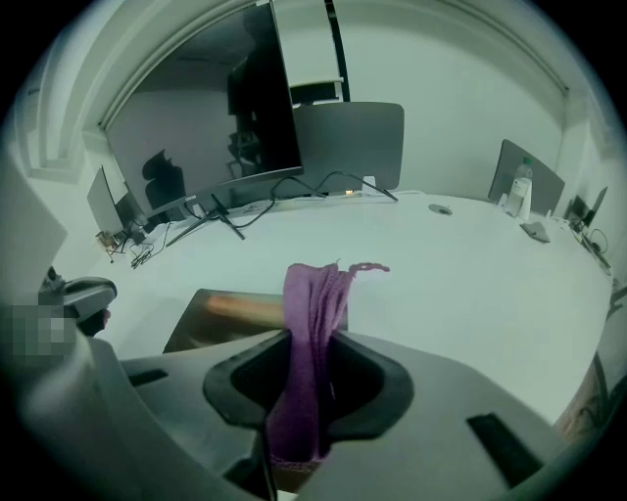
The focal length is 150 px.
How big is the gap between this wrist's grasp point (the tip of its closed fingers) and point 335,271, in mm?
48

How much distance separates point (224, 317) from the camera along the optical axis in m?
0.168

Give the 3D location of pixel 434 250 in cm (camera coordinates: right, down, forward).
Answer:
(20.3, -0.8, 20.8)

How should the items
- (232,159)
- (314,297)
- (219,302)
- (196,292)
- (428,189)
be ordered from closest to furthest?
(314,297) < (219,302) < (196,292) < (232,159) < (428,189)

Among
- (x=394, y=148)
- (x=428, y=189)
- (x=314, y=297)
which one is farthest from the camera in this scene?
(x=428, y=189)

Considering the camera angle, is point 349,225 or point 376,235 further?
point 349,225

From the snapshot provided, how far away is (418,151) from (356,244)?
59.7cm

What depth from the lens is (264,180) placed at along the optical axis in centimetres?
27.6

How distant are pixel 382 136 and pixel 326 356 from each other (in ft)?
1.481

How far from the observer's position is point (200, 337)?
14.8cm

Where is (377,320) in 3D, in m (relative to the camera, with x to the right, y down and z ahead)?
(0.069, 0.070, 0.145)

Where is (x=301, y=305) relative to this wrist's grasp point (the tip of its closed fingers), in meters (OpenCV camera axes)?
(-0.002, -0.014, 0.004)

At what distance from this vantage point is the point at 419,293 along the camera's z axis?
0.523 ft

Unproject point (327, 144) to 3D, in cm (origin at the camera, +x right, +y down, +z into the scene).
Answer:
(3.6, -28.2, 32.1)

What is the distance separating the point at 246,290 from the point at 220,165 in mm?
267

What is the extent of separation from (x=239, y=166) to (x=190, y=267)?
0.777 feet

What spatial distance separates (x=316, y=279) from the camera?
0.386 feet

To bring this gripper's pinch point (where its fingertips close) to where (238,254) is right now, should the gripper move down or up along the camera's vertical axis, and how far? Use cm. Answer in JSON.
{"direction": "up", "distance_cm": 5.5}

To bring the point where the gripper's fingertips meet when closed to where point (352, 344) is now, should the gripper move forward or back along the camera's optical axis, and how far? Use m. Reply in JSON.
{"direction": "back", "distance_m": 0.030}

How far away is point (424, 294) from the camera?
15.7 centimetres

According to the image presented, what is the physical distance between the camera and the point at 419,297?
0.154 metres

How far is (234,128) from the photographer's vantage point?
206 millimetres

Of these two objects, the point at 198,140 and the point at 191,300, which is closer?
the point at 191,300

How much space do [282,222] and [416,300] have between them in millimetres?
307

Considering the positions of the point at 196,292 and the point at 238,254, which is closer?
the point at 196,292

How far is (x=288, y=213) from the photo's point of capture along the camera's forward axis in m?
0.376

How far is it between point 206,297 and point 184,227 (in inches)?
17.36
